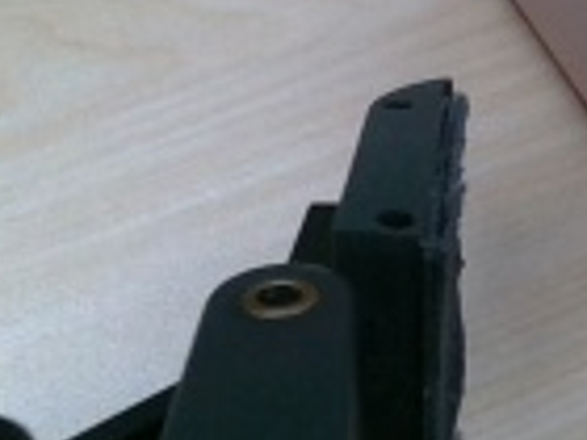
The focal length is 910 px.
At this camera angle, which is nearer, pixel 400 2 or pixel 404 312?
pixel 404 312

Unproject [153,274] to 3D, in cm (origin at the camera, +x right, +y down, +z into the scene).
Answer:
(-2.2, 0.9, 16.1)

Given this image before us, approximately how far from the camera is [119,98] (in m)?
0.18

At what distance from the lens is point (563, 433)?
0.14 m

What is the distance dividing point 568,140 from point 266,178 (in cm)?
5.8

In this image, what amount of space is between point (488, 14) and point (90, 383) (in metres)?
0.10

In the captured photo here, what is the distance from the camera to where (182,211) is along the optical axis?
167 millimetres

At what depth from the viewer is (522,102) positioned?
175 millimetres

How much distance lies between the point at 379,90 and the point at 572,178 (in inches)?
1.64

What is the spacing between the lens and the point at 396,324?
8.0 cm

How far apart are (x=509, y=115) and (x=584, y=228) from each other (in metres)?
0.03

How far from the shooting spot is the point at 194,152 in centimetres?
17.2

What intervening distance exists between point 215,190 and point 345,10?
0.163 ft

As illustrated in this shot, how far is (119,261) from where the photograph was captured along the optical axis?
16.2 cm

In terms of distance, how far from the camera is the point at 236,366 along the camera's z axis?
69 millimetres

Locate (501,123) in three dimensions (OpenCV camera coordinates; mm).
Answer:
(41, -19, 173)

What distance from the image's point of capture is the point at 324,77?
0.591 feet

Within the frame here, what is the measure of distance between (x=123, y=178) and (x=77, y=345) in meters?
0.03

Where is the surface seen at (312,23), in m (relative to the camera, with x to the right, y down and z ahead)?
(0.004, -0.041, 0.188)
